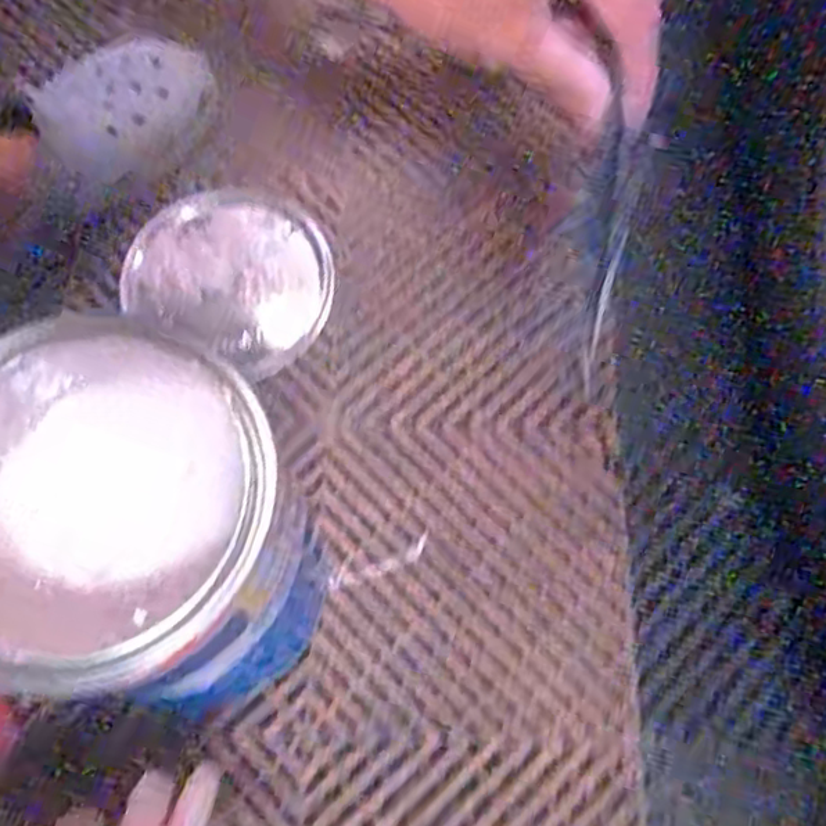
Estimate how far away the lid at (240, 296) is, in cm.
61.5
